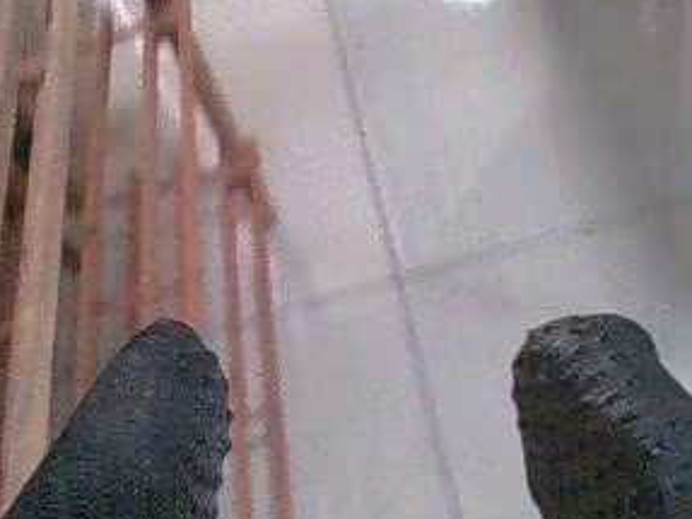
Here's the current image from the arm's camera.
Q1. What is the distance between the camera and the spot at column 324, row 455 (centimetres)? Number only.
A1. 75.8

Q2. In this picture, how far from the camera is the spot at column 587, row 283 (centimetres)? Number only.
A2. 80.2

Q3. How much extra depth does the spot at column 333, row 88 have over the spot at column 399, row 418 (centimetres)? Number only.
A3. 21.1

